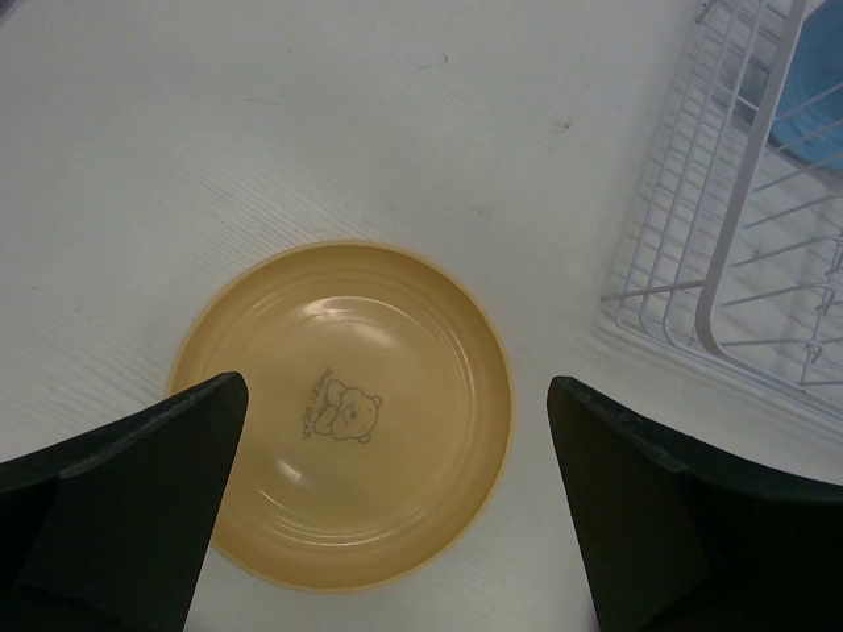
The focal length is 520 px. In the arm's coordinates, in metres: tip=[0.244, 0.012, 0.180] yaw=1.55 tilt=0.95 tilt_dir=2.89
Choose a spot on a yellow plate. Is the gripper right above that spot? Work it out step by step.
Yellow plate: pixel (370, 361)
Going straight down, the gripper lands at: (324, 360)
Offset right in the picture ~ 0.028 m
Offset up in the picture ~ -0.001 m
Picture right, in the arm's axes = (cos(yaw), sin(yaw)) = (cos(1.55), sin(1.55)) = (0.021, 1.000)
Picture up, in the arm's axes = (-sin(yaw), cos(yaw)) = (-1.000, 0.021)
Move = offset right * picture right + offset up * picture up = 0.028 * (0.021, 1.000) + (-0.001) * (-1.000, 0.021) = (0.002, 0.028) m
Goal = tip + move = (0.244, 0.012) + (0.002, 0.028) = (0.246, 0.040) m
Distance to move = sqrt(0.002**2 + 0.028**2) = 0.028 m
Lined up (within 0.02 m)? 0.028 >= 0.02, so no
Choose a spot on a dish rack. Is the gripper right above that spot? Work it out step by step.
Dish rack: pixel (744, 292)
Going straight down, the gripper lands at: (324, 360)
Offset right in the picture ~ 0.320 m
Offset up in the picture ~ 0.048 m
Picture right, in the arm's axes = (cos(yaw), sin(yaw)) = (cos(1.55), sin(1.55)) = (0.021, 1.000)
Picture up, in the arm's axes = (-sin(yaw), cos(yaw)) = (-1.000, 0.021)
Move = offset right * picture right + offset up * picture up = 0.320 * (0.021, 1.000) + 0.048 * (-1.000, 0.021) = (-0.041, 0.321) m
Goal = tip + move = (0.244, 0.012) + (-0.041, 0.321) = (0.203, 0.333) m
Distance to move = sqrt((-0.041)**2 + 0.321**2) = 0.324 m
Lined up (within 0.02 m)? 0.324 >= 0.02, so no
